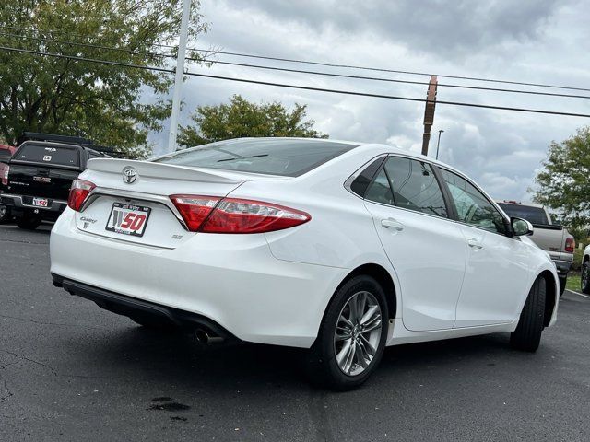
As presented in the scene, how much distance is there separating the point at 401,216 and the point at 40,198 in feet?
33.2

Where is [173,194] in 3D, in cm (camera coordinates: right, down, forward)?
(-67, -15, 372)

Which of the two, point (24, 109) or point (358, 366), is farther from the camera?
point (24, 109)

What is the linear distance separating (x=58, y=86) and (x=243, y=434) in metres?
26.1

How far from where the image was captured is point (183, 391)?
391 centimetres

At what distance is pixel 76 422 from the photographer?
3.29m

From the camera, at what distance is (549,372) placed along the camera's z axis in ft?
17.7

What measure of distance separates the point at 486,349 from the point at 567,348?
3.36 feet

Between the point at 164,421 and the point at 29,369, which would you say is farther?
the point at 29,369

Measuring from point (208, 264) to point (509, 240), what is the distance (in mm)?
3147

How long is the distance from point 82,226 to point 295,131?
1573 inches

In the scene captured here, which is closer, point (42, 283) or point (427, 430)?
point (427, 430)

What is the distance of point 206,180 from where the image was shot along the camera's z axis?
3.72 m

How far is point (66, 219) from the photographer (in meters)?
4.32

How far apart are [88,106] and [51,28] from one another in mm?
3702

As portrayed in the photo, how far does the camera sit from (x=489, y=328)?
5.49 meters

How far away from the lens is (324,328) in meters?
3.86

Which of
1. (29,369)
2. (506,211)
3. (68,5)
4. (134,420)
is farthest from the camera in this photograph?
(68,5)

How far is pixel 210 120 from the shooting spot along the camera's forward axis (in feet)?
143

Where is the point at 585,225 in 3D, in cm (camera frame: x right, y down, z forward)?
(1543, 22, 3562)

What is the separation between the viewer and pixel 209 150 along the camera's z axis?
4.88 meters

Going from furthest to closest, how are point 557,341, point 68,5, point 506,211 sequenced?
point 68,5 > point 506,211 > point 557,341

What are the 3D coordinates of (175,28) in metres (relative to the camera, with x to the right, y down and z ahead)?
(-5.29, -8.57, 29.78)
